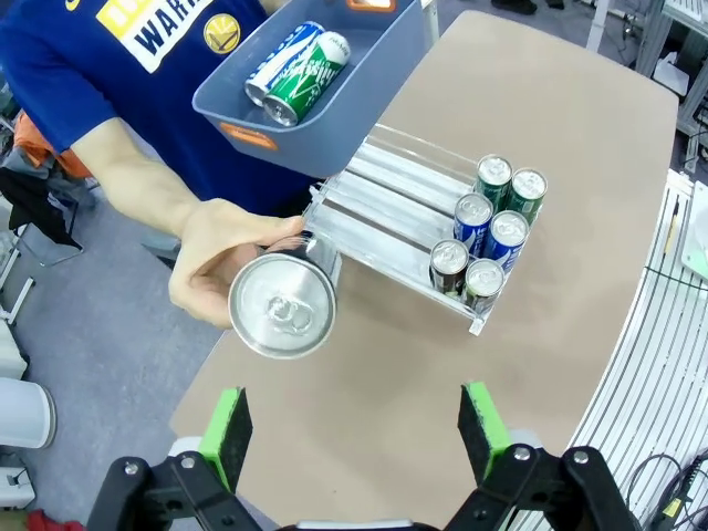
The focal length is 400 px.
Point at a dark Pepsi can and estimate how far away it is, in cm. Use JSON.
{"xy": [472, 210], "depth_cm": 52.4}
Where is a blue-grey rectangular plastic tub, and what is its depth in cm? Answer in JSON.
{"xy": [396, 54], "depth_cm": 42.0}
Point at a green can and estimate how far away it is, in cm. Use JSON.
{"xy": [301, 85], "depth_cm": 43.6}
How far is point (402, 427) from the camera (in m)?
0.580
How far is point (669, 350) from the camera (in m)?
0.627
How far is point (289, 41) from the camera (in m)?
0.462
